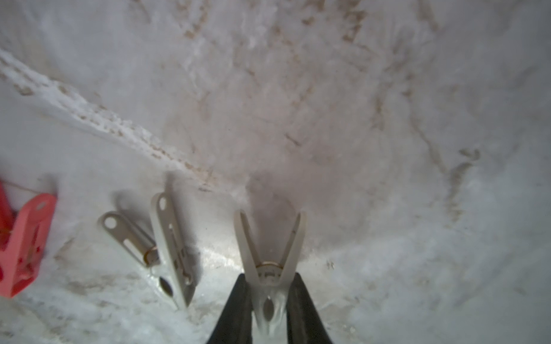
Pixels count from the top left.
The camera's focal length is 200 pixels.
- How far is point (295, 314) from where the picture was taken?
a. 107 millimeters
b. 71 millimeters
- b.
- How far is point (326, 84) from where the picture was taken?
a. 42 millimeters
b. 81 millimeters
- b.
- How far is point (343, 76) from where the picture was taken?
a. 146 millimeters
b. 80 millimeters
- b.
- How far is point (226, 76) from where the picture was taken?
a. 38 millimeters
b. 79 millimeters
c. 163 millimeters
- b.
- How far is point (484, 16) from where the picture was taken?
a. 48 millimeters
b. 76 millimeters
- b.
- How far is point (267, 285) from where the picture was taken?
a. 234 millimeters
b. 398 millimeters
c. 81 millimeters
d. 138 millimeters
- c.
